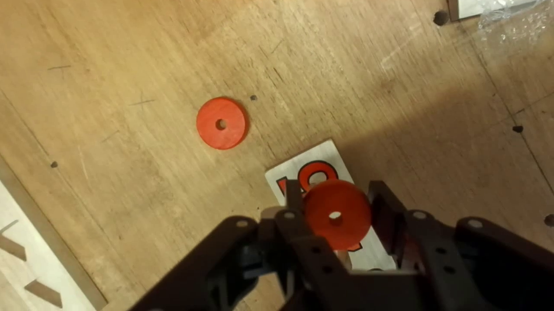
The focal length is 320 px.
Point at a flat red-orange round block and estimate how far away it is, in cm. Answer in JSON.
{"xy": [349, 207], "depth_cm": 15.7}
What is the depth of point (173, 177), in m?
0.24
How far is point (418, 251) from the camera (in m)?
0.10
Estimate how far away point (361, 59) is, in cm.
21.4
